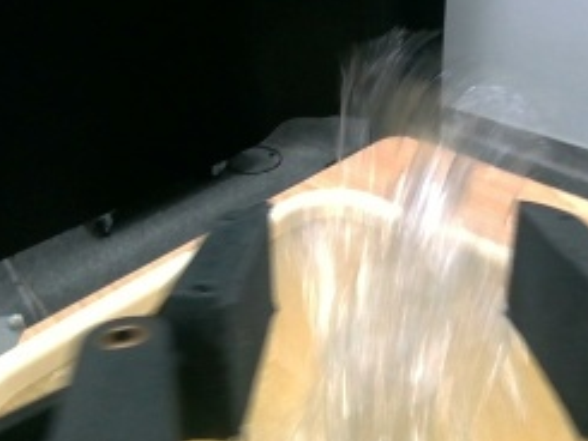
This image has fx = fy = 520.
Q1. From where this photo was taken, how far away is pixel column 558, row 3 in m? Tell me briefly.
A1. About 1.34 m from the camera.

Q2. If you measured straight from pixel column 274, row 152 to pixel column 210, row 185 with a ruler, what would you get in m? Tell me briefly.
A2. About 0.27 m apart.

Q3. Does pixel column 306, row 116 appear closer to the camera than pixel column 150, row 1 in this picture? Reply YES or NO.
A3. NO

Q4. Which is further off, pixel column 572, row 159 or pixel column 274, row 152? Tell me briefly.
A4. pixel column 274, row 152

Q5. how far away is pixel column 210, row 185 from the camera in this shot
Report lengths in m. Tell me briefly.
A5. Close to 1.78 m.

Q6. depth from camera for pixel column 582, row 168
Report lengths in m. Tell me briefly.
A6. Close to 1.50 m.

